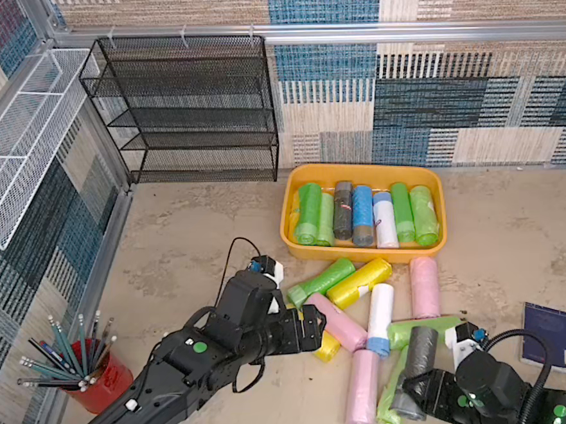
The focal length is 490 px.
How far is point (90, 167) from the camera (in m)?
1.125
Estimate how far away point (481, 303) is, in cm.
100.0
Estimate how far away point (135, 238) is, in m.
1.115
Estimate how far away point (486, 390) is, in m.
0.592
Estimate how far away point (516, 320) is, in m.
0.967
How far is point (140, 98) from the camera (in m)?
1.099
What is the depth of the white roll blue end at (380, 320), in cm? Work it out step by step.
Real size ≈ 14.9 cm
Opposite edges: (377, 357), (383, 282)
Size in pixels = √((383 - 377)² + (357 - 282)²) = 75 px
Depth = focal length × real size / size in pixels = 490 × 14.9 / 75 = 97.3 cm
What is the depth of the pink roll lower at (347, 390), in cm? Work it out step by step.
Real size ≈ 11.8 cm
Opposite edges: (345, 423), (349, 356)
Size in pixels = √((349 - 345)² + (423 - 356)²) = 67 px
Depth = focal length × real size / size in pixels = 490 × 11.8 / 67 = 86.3 cm
